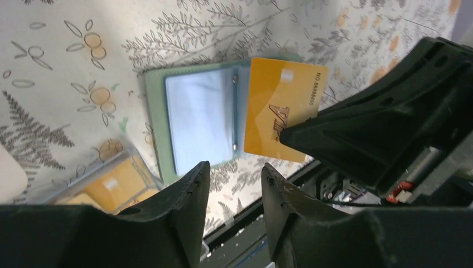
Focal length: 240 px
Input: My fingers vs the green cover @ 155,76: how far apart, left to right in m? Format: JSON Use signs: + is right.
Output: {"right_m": -0.062}
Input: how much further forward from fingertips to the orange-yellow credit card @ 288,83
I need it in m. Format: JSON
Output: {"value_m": 0.059}
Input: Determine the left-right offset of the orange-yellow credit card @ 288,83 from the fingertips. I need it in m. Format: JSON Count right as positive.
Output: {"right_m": 0.039}
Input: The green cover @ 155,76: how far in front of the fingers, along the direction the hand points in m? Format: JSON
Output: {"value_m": 0.072}
